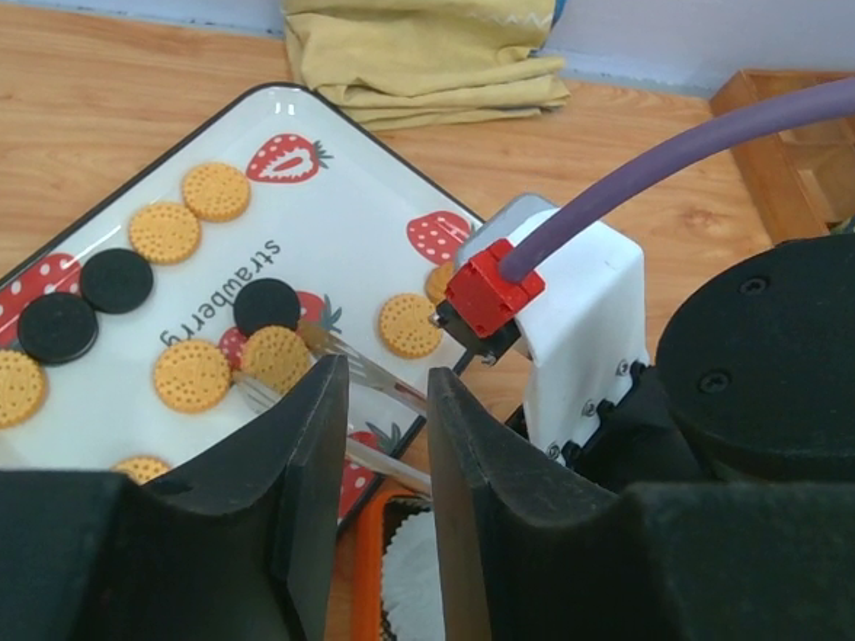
### Which way, and how far, should the hand shift sideways to be centered on the white strawberry-print tray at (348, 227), in cm? Reply in plain English.
The arm's lateral step to align the jaws with the white strawberry-print tray is 3.5 centimetres left.

### Distance the end effector must still advance to draw level with the white strawberry-print tray, in cm? Reply in plain English.
Measured along the approach axis, the fingertips are short of the white strawberry-print tray by 26.9 centimetres.

